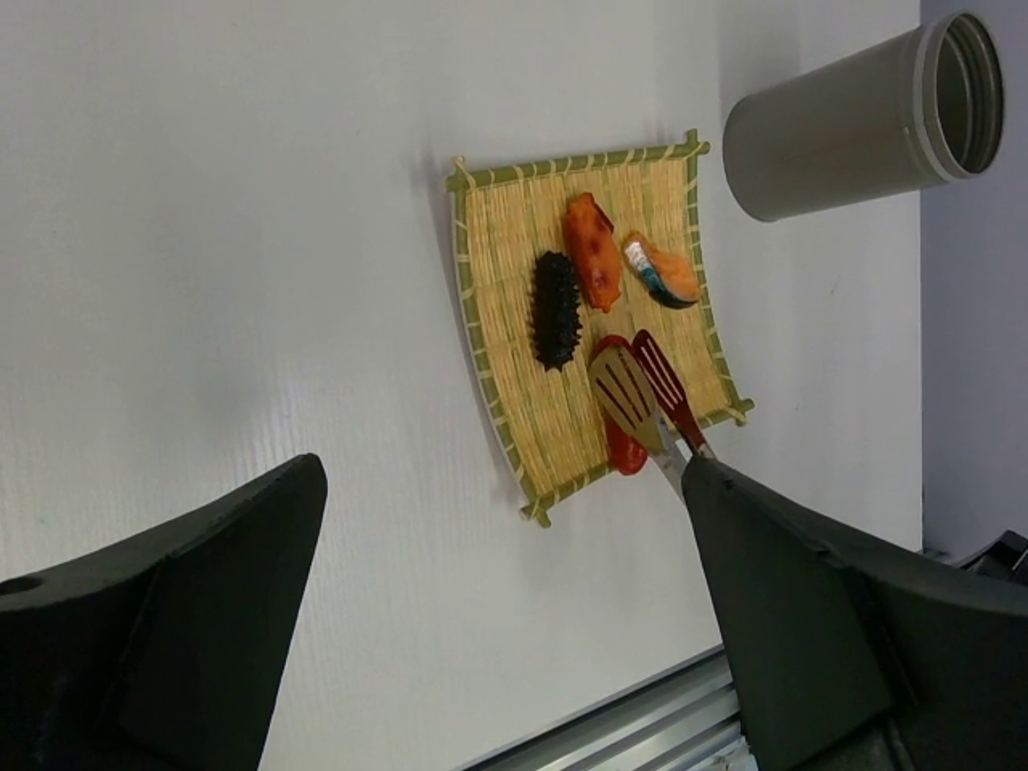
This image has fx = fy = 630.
Question: Could you estimate how far the food at pixel (587, 225) is from the camera?
[A] 0.27 meters
[B] 0.40 meters
Answer: B

